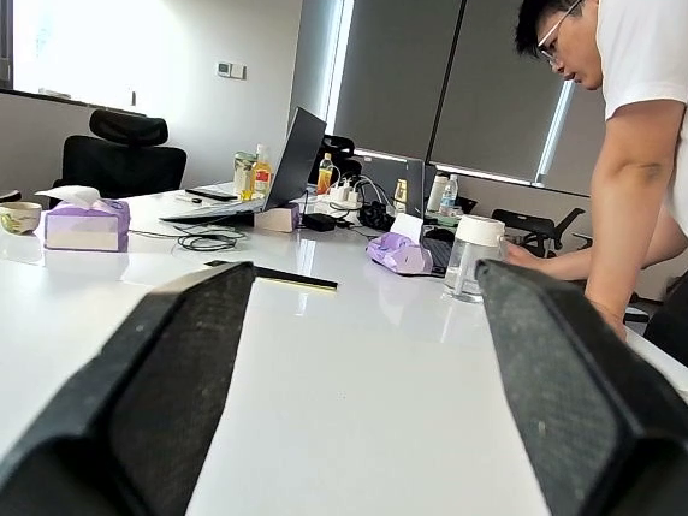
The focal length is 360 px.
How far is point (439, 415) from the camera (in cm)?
33.8
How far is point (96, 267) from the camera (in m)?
0.514
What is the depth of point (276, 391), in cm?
32.8
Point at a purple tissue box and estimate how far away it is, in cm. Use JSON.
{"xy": [98, 227], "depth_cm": 55.8}
